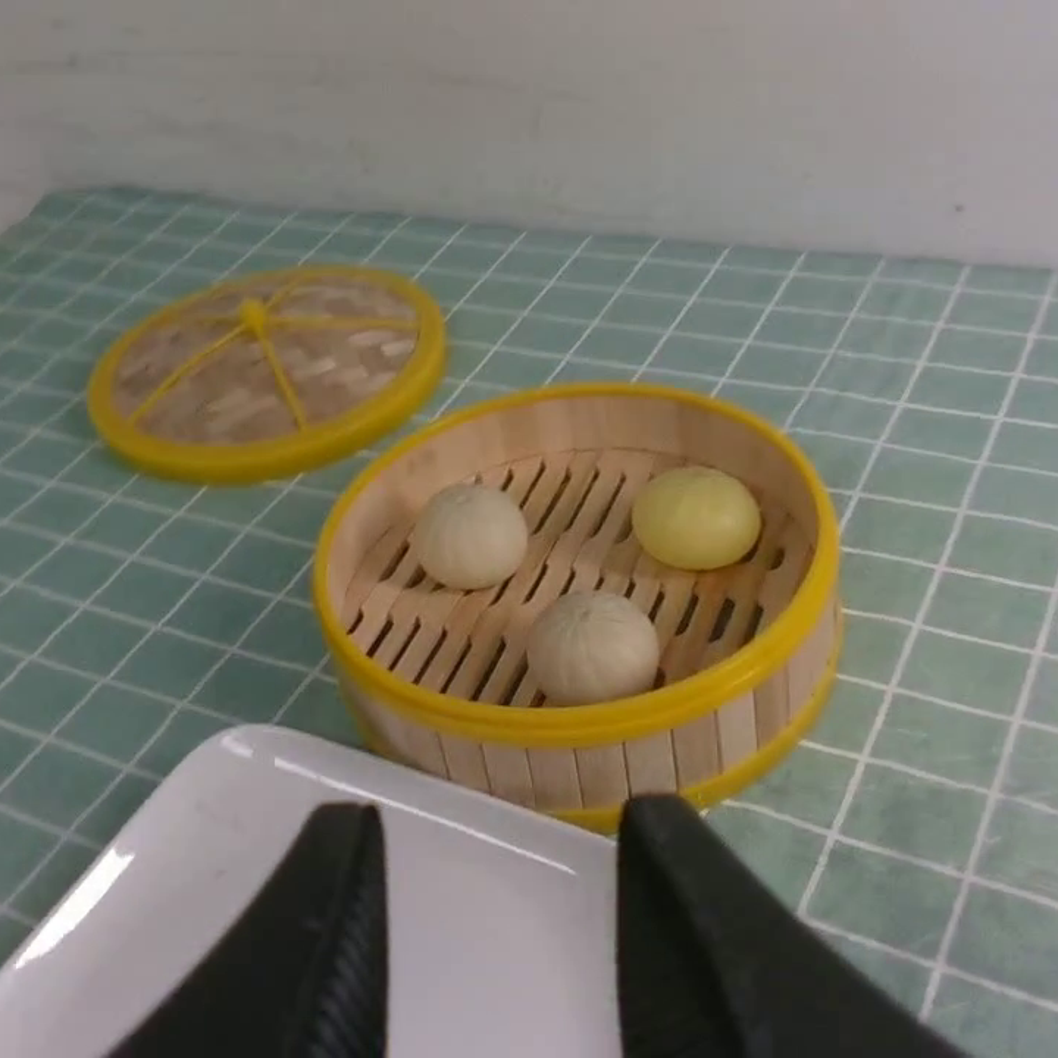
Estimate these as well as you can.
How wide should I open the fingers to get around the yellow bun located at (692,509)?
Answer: approximately 5.4 centimeters
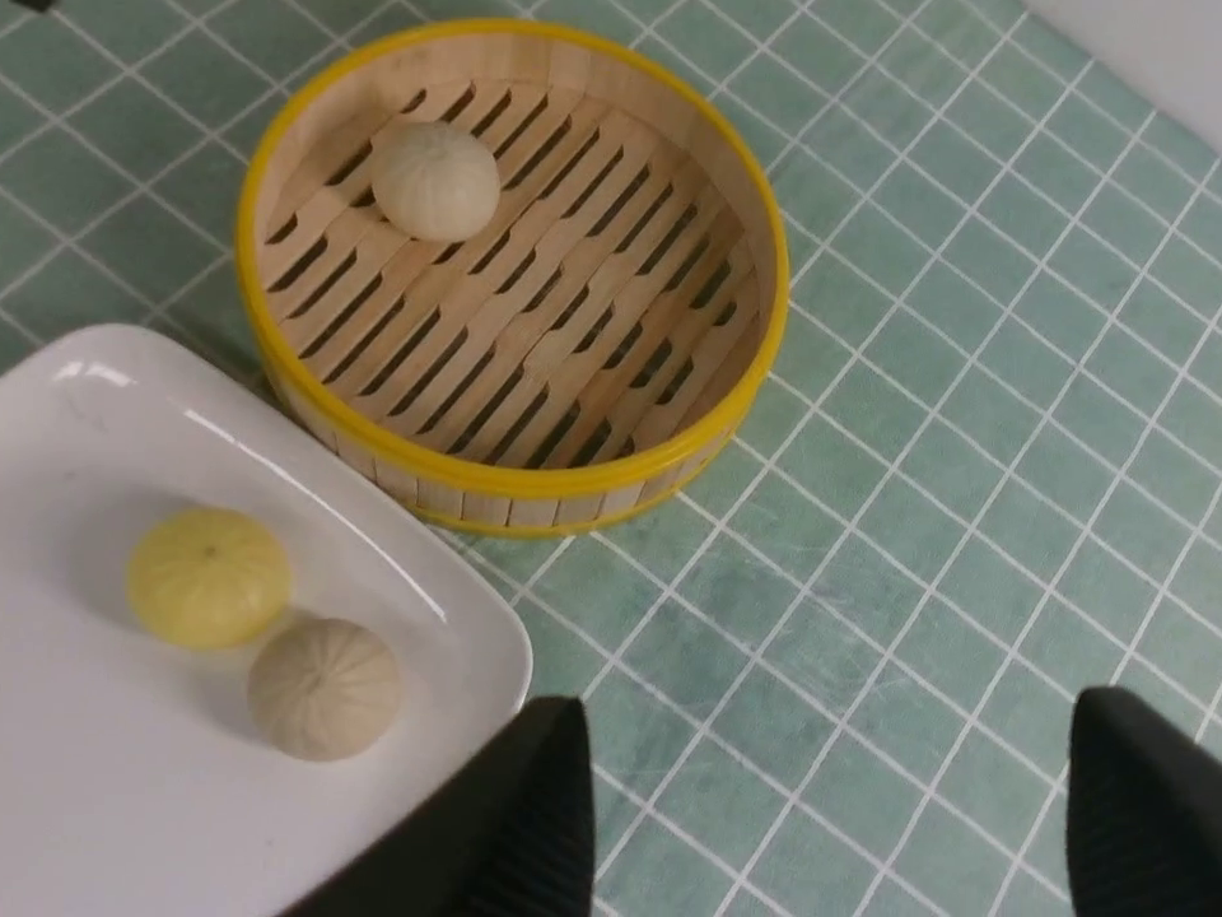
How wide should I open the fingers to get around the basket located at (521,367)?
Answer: approximately 22.1 centimeters
